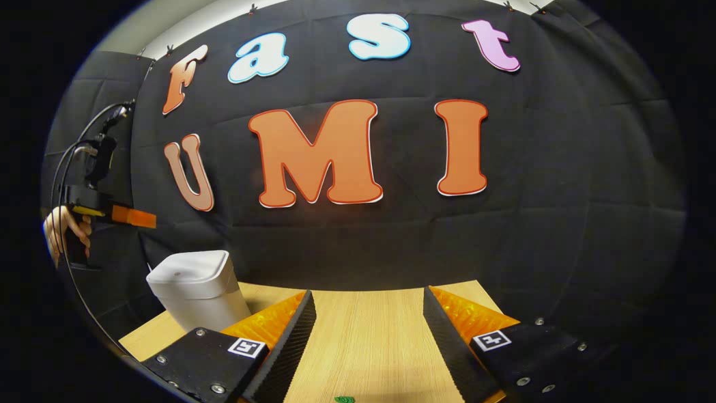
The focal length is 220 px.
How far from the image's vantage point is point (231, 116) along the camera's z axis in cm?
58.5

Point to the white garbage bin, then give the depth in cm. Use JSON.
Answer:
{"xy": [198, 289], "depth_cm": 30.9}

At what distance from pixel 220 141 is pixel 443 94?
2.356ft

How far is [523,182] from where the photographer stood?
1.986 ft

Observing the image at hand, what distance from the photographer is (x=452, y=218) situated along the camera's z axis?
64.7cm

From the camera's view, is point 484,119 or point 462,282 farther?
point 462,282

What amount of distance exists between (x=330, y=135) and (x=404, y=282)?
59.6 cm

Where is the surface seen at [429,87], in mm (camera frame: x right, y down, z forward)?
(208, -374, 539)

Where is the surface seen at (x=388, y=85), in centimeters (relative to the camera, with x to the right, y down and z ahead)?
(8.5, -37.4, 54.2)

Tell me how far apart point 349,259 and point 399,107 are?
54.5 cm

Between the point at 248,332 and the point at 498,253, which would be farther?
the point at 498,253

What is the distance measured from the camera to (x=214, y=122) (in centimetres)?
58.4

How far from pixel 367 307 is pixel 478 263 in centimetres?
43.1

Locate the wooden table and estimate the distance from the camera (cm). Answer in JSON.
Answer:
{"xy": [366, 333], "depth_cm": 50.0}

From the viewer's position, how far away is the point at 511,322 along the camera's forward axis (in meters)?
0.08

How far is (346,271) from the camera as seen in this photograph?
0.71m

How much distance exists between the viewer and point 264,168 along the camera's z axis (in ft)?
2.00

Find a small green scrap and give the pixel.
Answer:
[344, 401]

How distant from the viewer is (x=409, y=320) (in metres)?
0.55
